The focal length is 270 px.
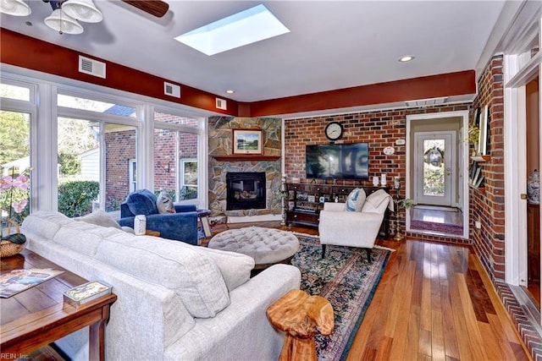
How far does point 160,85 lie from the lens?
148 inches

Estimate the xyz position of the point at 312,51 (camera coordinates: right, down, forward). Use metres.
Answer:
(0.45, -1.38, 2.88)

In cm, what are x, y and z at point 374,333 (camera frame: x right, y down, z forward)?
(74, 110, 192)

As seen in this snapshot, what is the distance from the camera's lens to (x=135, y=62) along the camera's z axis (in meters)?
3.18

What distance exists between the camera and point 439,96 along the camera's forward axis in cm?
360

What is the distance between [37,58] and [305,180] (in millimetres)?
4309

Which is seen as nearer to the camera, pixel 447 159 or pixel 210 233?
pixel 210 233

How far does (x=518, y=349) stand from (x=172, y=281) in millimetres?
2219

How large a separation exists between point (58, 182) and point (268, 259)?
2.75 metres

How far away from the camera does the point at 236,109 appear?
529cm

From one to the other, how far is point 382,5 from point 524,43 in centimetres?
130

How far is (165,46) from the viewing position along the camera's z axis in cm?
276

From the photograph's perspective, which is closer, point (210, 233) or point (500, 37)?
point (500, 37)

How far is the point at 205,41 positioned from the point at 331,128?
2985 mm

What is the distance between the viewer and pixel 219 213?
17.8 feet

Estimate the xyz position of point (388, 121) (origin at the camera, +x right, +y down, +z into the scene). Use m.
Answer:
(2.02, -1.02, 4.62)

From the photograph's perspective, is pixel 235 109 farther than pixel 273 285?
Yes

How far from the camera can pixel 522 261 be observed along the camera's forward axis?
95.3 inches

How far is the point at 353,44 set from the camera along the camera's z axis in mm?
2689

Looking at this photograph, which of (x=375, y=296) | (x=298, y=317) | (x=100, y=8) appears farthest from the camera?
(x=375, y=296)

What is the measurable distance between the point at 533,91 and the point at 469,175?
1708 mm

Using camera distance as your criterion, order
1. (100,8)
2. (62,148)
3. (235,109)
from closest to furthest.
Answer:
(100,8) < (62,148) < (235,109)

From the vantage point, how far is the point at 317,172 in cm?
530
